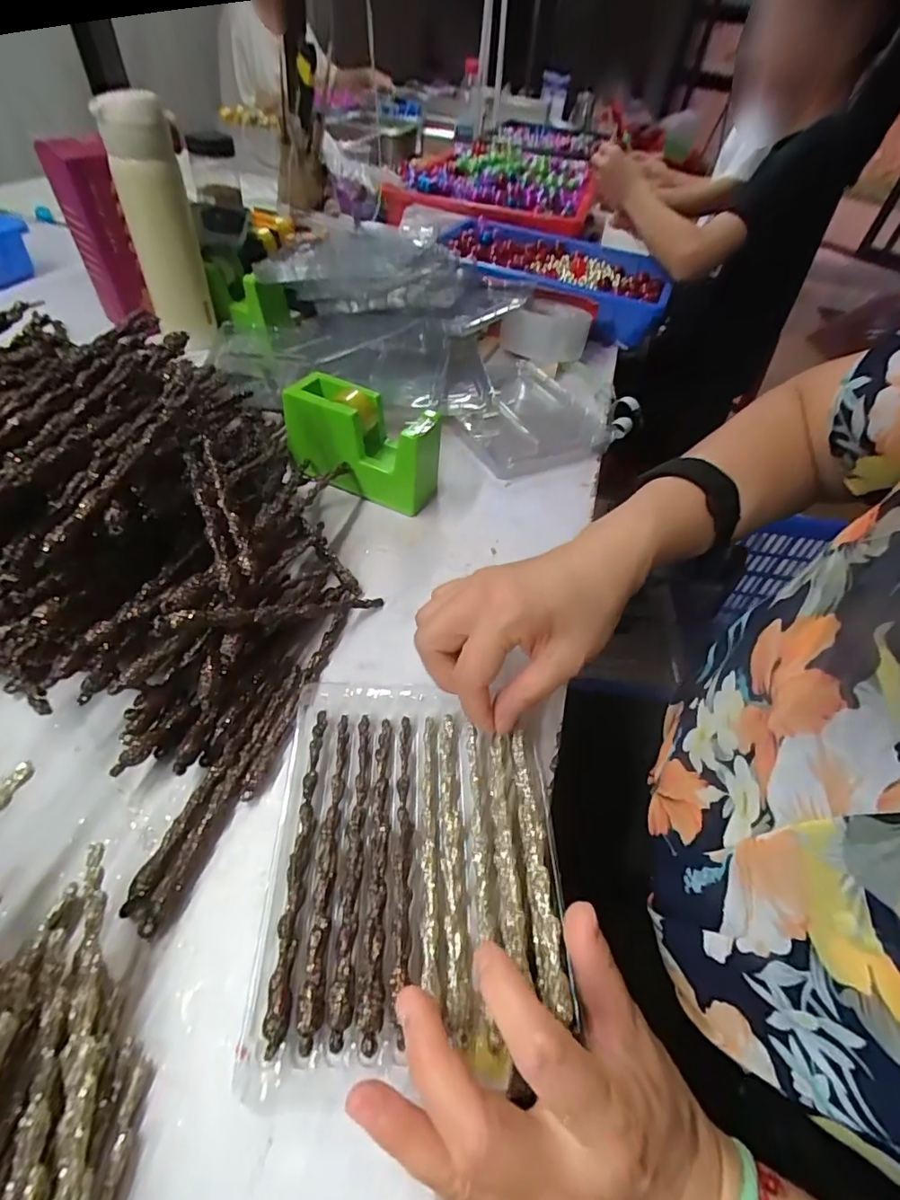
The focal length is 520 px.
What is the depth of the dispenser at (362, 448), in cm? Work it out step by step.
Endpoints: (283, 414), (438, 471)
Real span ≈ 14.6 cm
Span in pixels = sqrt((438 - 283)^2 + (471 - 414)^2) = 165 px
Depth = focal length * real span / span in pixels = 520 * 14.6 / 165 = 46.0 cm
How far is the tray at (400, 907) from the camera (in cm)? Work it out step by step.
Endpoints: (398, 689), (398, 1065)
Real span ≈ 19.3 cm
Span in pixels = 1065 - 689 = 376 px
Depth = focal length * real span / span in pixels = 520 * 19.3 / 376 = 26.7 cm
